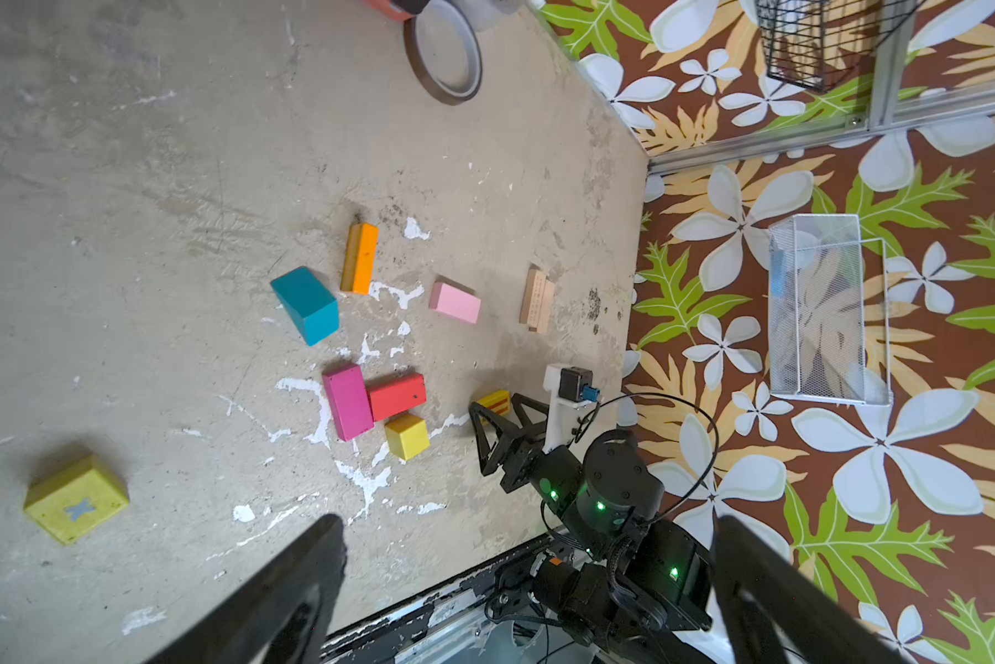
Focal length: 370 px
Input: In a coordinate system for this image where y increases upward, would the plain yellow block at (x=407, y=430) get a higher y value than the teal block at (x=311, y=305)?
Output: no
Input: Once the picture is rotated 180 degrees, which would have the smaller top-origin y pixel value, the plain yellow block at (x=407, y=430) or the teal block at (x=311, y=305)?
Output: the plain yellow block
